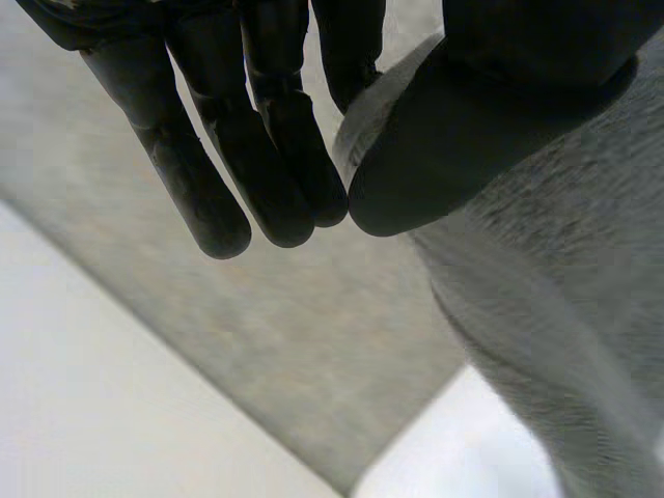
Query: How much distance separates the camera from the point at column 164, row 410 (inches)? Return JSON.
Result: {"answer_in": 22.8}
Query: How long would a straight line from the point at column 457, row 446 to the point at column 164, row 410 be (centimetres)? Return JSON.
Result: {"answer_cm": 43.1}
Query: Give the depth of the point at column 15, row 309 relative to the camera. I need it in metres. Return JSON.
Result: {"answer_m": 0.561}
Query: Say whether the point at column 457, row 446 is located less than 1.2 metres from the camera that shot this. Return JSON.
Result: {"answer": true}
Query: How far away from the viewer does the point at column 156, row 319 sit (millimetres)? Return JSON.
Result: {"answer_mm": 697}
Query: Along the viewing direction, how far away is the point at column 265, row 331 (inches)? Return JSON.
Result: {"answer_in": 28.0}
